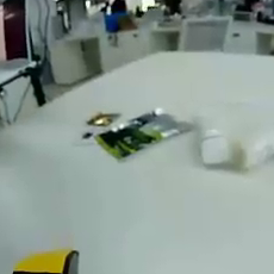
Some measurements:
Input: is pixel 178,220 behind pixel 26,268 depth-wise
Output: Yes.
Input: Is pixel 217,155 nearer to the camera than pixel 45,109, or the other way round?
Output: The nearer one is pixel 217,155.
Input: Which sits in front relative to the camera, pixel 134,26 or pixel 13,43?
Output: That's pixel 13,43.
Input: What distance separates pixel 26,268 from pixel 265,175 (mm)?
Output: I get 314 millimeters.
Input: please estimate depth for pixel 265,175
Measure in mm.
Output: Its depth is about 309 millimeters.
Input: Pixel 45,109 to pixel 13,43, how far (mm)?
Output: About 267 millimeters.
